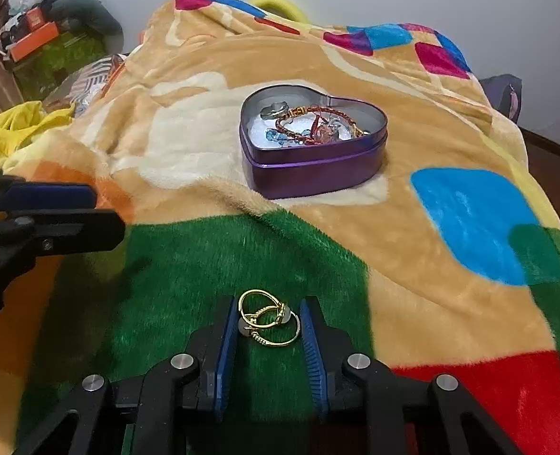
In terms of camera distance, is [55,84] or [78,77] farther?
[55,84]

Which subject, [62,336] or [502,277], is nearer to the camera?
[62,336]

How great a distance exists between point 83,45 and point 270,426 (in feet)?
6.112

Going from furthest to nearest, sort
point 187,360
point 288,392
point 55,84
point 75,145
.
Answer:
1. point 55,84
2. point 75,145
3. point 288,392
4. point 187,360

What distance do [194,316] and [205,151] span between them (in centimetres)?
13.0

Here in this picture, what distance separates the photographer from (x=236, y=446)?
3.21 inches

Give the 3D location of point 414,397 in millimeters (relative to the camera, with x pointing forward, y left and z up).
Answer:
(65, -38, -46)

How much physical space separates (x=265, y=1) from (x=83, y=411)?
145.8 centimetres

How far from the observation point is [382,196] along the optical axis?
6.70 inches

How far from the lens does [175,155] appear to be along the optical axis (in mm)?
203

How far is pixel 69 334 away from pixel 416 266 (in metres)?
0.165

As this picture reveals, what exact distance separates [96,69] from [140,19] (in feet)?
2.199

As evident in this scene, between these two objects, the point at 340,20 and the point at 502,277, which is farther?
the point at 340,20

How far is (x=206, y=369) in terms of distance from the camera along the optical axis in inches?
2.91

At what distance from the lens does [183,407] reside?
62 mm

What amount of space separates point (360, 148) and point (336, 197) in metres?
0.032

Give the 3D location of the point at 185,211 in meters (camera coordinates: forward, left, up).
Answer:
(0.160, 0.053, 0.009)

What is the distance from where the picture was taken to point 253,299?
0.123 m

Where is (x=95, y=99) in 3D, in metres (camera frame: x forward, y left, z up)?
(0.488, 0.384, 0.274)

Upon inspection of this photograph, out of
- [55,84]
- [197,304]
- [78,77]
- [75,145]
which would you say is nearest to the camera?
[197,304]

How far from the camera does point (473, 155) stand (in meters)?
0.191

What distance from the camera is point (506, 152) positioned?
0.207 meters

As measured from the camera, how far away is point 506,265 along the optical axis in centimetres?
12.7
